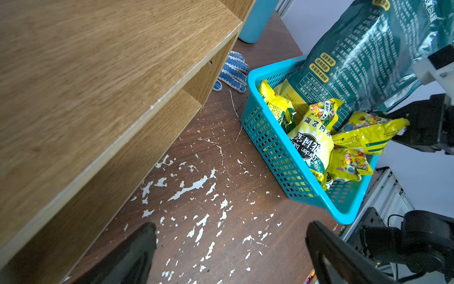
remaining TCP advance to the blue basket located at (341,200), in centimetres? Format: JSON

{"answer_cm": 13}

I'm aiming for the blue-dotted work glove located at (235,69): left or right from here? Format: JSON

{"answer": "right"}

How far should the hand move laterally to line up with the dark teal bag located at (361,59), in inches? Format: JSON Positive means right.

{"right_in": 8}

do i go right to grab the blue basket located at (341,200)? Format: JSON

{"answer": true}

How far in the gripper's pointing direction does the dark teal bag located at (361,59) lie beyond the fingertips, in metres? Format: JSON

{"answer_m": 0.22}

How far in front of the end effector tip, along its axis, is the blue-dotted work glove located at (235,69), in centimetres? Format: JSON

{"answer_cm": 37}

